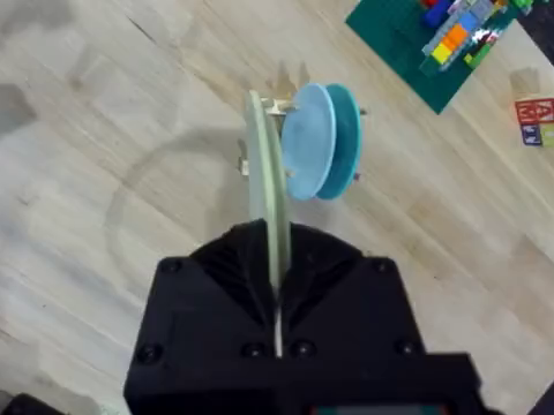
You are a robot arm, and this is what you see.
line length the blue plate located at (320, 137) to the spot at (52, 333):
351 mm
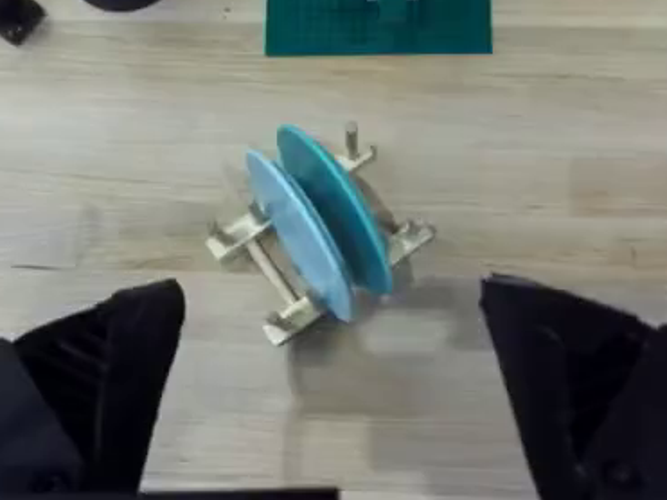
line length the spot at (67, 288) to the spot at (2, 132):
126 mm
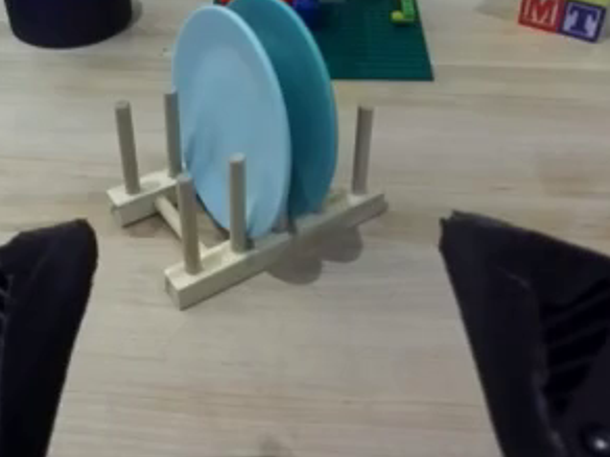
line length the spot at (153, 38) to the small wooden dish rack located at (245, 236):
248 mm
